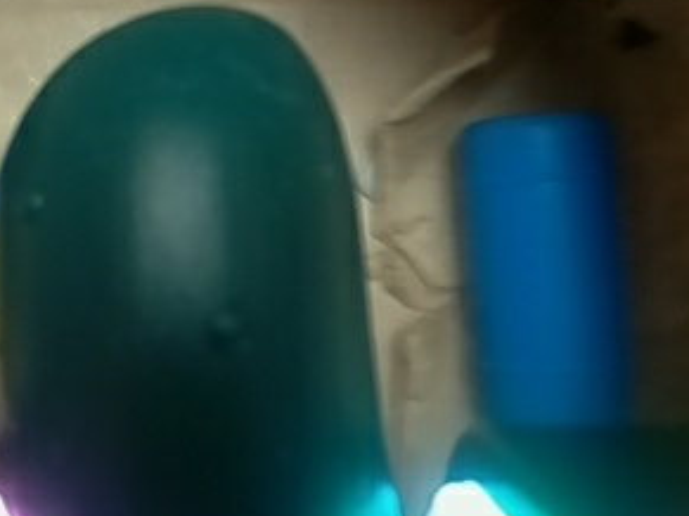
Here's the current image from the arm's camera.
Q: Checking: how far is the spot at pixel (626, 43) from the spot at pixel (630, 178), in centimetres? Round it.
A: 3 centimetres
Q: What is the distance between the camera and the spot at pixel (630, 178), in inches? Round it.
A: 7 inches
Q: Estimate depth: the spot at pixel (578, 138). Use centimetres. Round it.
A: 17 centimetres
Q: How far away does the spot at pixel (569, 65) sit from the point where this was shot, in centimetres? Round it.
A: 19 centimetres
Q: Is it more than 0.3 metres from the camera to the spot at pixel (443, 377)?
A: No
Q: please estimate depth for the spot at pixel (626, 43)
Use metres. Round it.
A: 0.19 metres
